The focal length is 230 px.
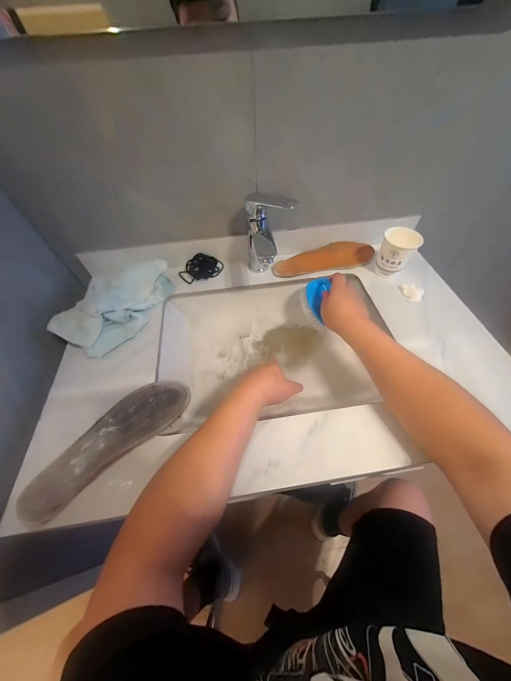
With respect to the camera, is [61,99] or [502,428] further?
[61,99]

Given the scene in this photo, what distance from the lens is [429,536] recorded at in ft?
1.699

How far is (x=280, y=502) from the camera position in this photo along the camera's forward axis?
97.6 centimetres

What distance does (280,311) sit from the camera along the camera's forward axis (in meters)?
0.577

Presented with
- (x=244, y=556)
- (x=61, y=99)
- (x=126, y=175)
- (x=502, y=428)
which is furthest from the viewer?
(x=244, y=556)

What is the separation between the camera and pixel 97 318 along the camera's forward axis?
411 mm

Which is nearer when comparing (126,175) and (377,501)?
(126,175)

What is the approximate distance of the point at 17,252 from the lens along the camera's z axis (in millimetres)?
429

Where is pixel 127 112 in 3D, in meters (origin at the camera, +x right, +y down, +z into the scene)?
(-0.209, -0.373, 0.383)

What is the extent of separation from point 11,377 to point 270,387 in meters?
0.423

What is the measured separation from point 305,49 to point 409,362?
50.9cm

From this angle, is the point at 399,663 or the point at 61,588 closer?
the point at 399,663

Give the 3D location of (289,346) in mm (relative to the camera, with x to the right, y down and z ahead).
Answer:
(79, 14, 549)

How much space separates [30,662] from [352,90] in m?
1.001

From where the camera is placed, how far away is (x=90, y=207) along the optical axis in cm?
45.5

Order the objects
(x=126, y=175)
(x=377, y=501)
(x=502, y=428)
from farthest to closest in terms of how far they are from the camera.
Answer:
(x=377, y=501), (x=126, y=175), (x=502, y=428)

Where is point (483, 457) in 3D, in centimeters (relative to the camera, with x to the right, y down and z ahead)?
(24.4, 12.6, 25.1)

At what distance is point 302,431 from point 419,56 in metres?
0.587

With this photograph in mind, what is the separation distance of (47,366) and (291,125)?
657 mm

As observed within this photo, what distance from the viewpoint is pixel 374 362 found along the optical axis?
0.358 meters

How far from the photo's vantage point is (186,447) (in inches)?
11.36

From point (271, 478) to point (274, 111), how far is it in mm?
620

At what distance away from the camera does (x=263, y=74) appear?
15.40 inches
